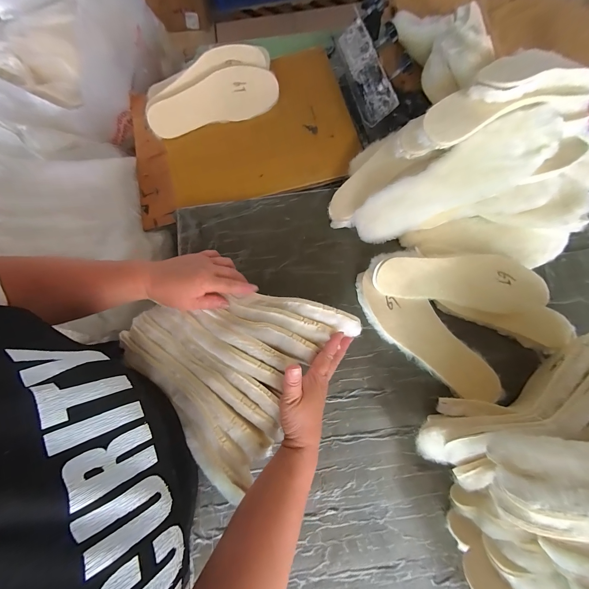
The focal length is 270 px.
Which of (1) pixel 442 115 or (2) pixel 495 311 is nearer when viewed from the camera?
(1) pixel 442 115

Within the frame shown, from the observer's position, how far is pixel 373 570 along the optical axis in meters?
0.40

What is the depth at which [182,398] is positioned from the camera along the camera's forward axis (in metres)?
0.37

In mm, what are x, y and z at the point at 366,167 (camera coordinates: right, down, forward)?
(128, -225, 474)

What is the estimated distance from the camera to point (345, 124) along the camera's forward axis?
558mm

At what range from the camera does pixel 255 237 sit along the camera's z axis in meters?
0.52

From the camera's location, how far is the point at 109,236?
49.0cm

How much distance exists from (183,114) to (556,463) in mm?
795

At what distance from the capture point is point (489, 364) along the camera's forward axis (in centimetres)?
45.4

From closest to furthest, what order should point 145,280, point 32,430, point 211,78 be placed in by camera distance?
point 32,430
point 145,280
point 211,78

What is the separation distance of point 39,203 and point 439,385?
713mm

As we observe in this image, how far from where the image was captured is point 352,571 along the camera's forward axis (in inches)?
15.66

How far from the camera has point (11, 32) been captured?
1.706ft

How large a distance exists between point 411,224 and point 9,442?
19.03 inches

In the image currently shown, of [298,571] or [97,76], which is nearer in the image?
[298,571]

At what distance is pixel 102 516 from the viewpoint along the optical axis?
0.18 meters

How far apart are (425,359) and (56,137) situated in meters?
0.83

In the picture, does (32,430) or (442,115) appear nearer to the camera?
(32,430)

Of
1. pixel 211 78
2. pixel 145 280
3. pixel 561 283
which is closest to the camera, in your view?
pixel 145 280

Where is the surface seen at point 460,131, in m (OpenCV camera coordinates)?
(0.223, -0.218, 0.360)

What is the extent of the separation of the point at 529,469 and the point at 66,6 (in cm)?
103.7

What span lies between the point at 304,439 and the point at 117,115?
0.78m

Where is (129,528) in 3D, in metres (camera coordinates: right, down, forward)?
(-0.116, 0.165, 0.189)
